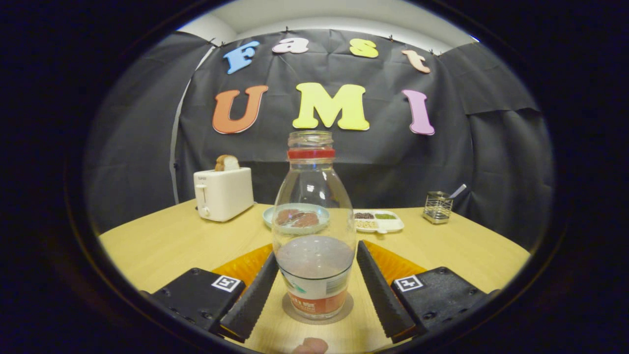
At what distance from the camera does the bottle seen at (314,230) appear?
Roughly 3.6 inches from the viewpoint.
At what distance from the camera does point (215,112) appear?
Roughly 25.0 inches from the viewpoint.
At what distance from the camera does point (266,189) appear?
Roughly 25.8 inches from the viewpoint.
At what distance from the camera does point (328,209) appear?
Roughly 3.7 inches from the viewpoint.
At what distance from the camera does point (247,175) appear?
Roughly 20.9 inches from the viewpoint.
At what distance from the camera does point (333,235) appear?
Roughly 3.7 inches from the viewpoint.
